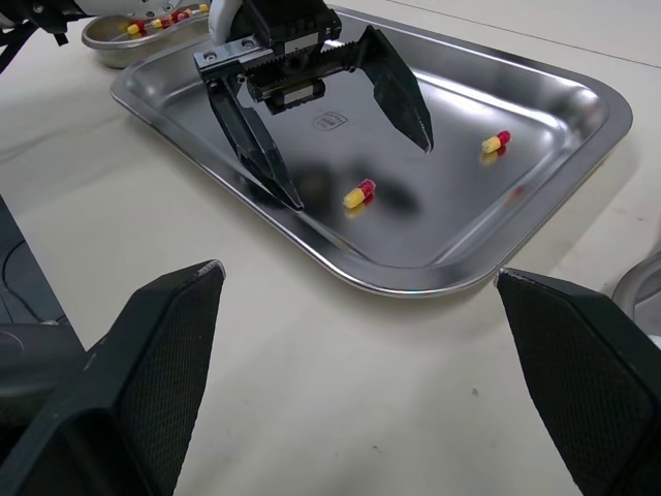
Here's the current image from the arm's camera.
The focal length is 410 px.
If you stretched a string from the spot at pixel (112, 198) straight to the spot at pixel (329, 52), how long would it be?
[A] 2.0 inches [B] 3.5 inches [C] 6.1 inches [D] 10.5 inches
[C] 6.1 inches

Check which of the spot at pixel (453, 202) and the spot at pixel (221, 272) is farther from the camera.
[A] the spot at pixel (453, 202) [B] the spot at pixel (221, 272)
[A] the spot at pixel (453, 202)

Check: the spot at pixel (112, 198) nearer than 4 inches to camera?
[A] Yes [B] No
[B] No

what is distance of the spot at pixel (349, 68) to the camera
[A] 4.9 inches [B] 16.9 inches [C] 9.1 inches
[C] 9.1 inches

